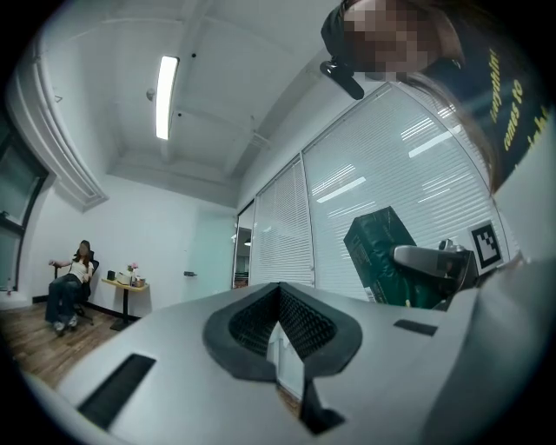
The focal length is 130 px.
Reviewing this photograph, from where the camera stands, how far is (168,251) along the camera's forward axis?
188.1 centimetres

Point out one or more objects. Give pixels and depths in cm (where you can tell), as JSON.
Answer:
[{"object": "packet", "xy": [381, 255], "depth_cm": 14.6}, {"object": "small table", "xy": [126, 286]}, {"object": "seated person", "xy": [72, 288]}]

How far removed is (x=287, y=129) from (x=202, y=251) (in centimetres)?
251.6

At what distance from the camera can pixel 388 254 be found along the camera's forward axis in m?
0.142

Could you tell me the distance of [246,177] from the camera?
2.881 meters

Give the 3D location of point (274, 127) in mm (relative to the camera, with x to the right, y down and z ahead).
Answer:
(-55, -1650, 2051)

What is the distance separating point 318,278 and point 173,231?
249.5cm

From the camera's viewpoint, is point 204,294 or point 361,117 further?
point 204,294

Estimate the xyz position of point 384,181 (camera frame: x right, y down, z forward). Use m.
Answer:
(0.613, -0.224, 0.620)

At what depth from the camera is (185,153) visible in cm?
236.8

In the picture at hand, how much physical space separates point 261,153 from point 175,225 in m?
2.147

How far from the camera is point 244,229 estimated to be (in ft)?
10.215

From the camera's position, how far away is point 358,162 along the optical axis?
2.568 ft

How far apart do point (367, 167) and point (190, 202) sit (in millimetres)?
2856

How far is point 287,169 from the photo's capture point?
1549 mm

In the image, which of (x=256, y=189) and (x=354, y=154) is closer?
(x=354, y=154)

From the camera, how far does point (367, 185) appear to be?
27.92 inches

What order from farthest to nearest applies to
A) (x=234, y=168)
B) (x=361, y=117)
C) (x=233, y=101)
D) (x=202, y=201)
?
(x=234, y=168)
(x=202, y=201)
(x=233, y=101)
(x=361, y=117)
